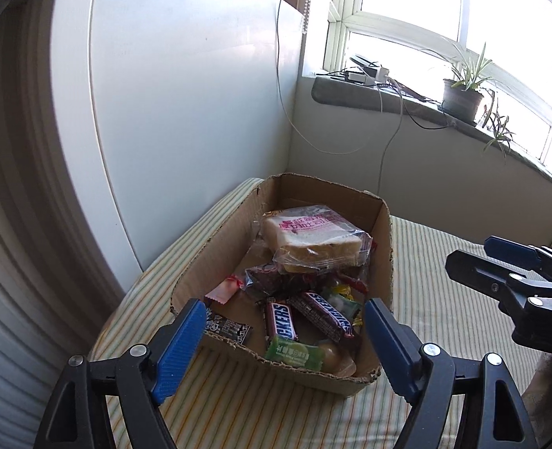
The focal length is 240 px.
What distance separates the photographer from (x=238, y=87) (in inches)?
14.16

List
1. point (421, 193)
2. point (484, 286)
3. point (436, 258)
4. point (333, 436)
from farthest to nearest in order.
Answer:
point (421, 193) > point (436, 258) > point (333, 436) > point (484, 286)

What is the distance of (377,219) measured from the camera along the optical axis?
32.2 centimetres

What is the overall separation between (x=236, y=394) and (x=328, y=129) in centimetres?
69.0

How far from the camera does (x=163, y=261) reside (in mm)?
274

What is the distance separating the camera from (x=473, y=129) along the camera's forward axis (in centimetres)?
49.0

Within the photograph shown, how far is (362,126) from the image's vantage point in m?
0.63

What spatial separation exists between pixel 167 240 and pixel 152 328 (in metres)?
0.13

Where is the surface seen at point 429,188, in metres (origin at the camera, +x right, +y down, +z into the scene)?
(0.474, -0.117, 0.638)

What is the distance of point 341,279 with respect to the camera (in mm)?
252

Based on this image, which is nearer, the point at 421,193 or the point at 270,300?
the point at 270,300

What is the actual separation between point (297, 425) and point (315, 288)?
136mm

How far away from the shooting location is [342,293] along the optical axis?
0.775 ft

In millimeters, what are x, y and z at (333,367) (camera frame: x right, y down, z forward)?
(47, 118, 171)

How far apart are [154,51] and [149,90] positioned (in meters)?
0.04

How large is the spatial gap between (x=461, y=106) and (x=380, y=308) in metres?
0.76

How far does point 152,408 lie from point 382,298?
0.20 metres

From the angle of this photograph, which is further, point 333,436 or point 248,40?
point 248,40

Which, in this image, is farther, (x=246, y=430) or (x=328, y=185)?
(x=328, y=185)

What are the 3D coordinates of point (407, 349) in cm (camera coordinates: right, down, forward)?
(4.5, 4.3, 6.6)

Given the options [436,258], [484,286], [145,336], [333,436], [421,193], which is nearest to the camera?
[484,286]

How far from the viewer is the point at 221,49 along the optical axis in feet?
0.90

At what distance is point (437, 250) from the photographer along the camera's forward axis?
32.9cm
